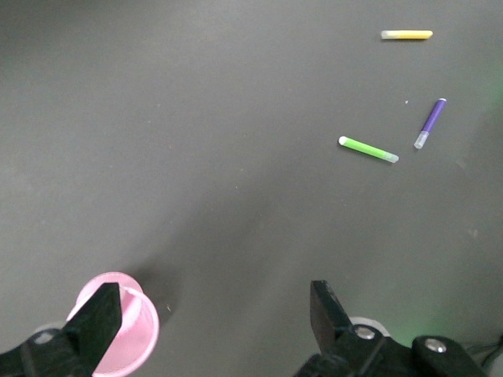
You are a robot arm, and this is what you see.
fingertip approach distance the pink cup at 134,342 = 183 millimetres.
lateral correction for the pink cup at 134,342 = Left.
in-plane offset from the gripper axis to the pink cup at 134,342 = 103 millimetres to the left / 136 millimetres down.
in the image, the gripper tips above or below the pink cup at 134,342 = Above.
